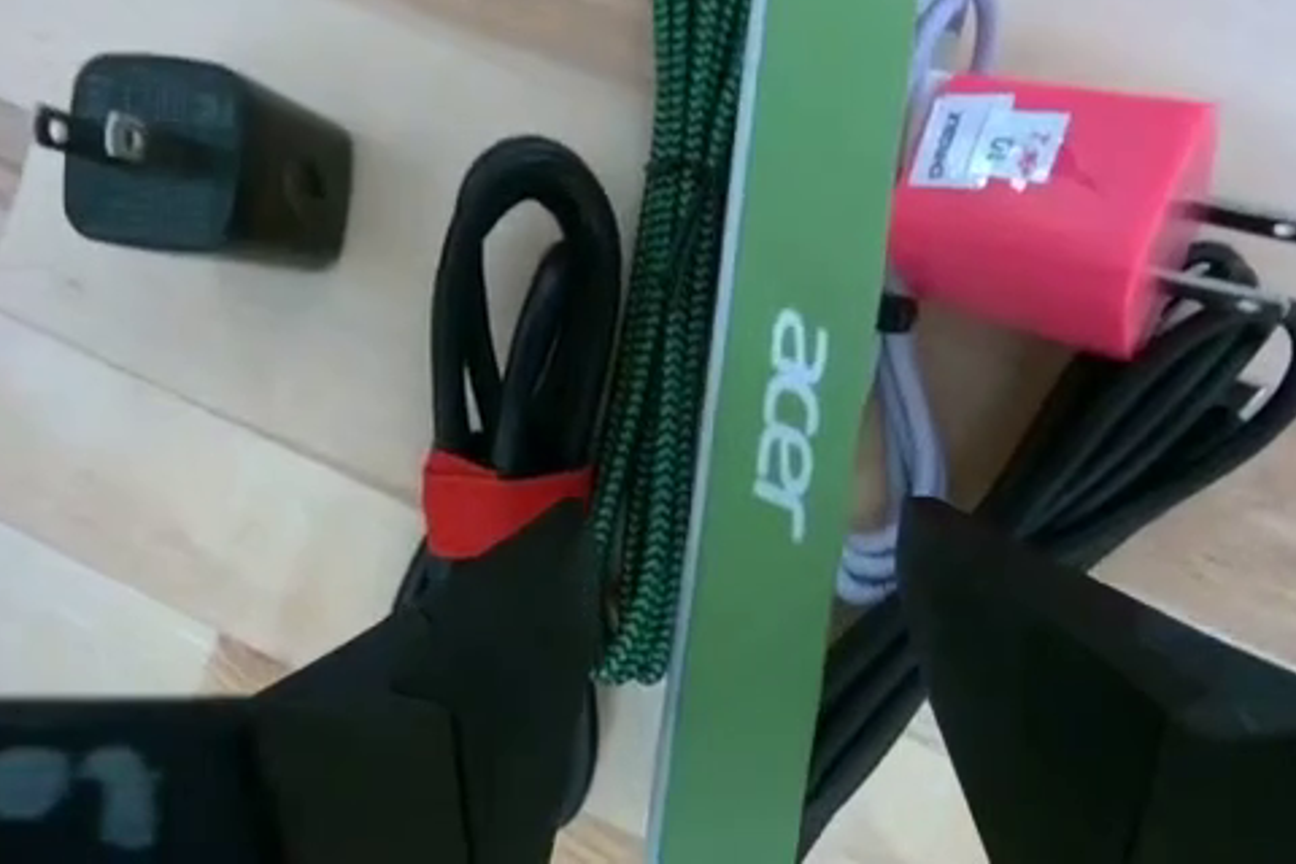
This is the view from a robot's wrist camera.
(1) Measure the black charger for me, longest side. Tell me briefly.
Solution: I'd guess 5.4 centimetres.
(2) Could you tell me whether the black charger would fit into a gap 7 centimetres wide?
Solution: yes
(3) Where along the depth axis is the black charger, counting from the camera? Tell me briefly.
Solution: Somewhere near 14.3 centimetres.
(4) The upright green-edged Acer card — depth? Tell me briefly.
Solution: Maybe 8.7 centimetres.
